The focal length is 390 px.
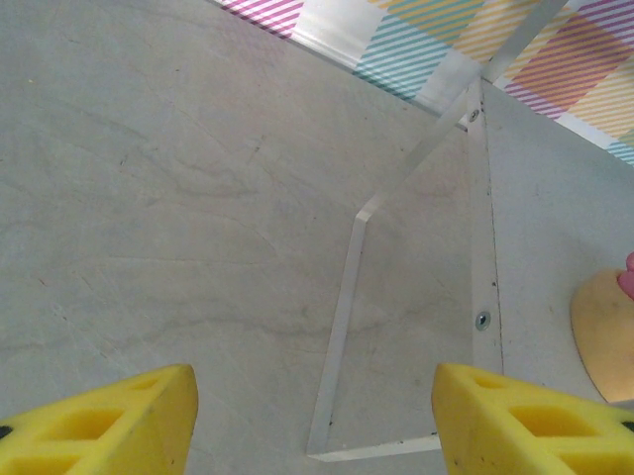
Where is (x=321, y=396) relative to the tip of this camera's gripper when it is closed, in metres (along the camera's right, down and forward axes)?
(0.006, 0.073, 0.172)

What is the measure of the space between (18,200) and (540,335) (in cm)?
30.4

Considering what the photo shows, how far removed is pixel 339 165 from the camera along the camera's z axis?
38.9 cm

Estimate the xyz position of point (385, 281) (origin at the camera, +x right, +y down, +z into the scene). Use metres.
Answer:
(0.065, 0.037, 0.338)

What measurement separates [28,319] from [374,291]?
241 mm

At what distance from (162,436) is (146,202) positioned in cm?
24.2

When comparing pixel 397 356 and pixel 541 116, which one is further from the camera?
pixel 397 356

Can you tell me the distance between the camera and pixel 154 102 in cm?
33.9

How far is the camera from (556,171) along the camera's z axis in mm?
210

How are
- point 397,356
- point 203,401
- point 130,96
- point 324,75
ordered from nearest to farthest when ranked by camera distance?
point 203,401 < point 397,356 < point 130,96 < point 324,75

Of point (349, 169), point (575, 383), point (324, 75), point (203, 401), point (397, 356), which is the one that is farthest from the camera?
point (324, 75)

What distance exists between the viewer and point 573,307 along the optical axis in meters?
0.155

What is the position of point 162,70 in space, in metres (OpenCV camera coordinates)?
(-0.139, -0.157, 0.361)

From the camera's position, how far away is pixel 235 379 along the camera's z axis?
249mm

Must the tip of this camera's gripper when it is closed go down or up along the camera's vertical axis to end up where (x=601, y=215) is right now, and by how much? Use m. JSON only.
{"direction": "up", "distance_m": 0.048}

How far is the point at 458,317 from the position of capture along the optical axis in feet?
1.147

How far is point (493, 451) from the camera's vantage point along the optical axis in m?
0.064

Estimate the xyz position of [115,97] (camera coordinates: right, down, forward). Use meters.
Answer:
(-0.165, -0.119, 0.325)

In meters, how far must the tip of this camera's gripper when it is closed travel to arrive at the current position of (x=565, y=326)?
0.113

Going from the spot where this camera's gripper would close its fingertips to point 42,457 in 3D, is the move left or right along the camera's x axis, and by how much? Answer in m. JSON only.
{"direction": "left", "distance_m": 0.041}

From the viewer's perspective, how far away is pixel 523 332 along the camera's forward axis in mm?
139

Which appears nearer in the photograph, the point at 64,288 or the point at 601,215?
the point at 601,215

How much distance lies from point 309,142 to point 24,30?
26.0 centimetres

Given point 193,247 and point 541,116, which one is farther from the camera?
point 193,247

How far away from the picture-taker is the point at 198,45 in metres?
0.399

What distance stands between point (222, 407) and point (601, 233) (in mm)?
233

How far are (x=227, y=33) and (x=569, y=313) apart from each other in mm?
424
